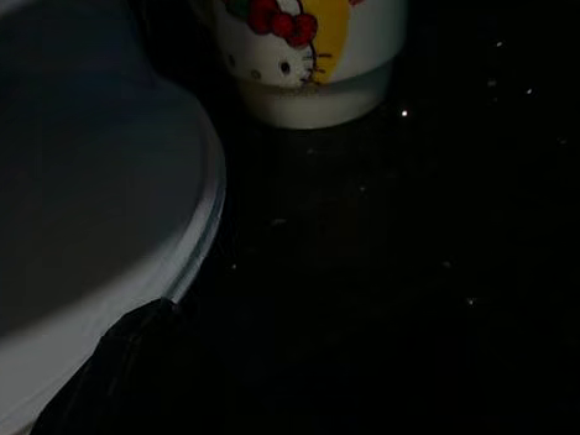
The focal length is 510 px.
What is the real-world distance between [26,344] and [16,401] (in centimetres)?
1.6

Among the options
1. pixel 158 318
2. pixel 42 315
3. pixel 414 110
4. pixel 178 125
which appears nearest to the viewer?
pixel 158 318

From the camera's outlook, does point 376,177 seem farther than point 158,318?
Yes

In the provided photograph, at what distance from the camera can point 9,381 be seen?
0.111 meters

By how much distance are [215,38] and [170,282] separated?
127 mm

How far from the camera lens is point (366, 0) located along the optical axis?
187 millimetres

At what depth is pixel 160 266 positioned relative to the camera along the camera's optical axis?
0.128m

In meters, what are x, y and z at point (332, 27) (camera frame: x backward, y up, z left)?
(-0.189, 0.070, -0.015)

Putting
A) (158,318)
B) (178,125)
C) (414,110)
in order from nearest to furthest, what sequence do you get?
1. (158,318)
2. (178,125)
3. (414,110)

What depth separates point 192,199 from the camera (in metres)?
0.142

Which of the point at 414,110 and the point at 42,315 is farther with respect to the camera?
the point at 414,110

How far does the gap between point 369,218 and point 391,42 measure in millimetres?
80

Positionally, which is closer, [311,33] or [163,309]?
[163,309]

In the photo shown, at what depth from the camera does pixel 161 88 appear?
21.7cm

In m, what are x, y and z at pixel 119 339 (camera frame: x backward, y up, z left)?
(-0.076, -0.019, 0.026)

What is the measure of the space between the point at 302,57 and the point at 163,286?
0.373 feet

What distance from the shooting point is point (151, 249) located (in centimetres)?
13.3

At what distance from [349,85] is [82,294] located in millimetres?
134

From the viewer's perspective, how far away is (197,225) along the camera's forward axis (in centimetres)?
13.5

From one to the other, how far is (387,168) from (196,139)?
7.4 cm

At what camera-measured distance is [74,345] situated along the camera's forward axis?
0.370ft

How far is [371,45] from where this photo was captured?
19.9 cm

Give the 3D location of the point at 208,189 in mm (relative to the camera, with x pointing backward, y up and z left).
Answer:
(-144, 8, 23)
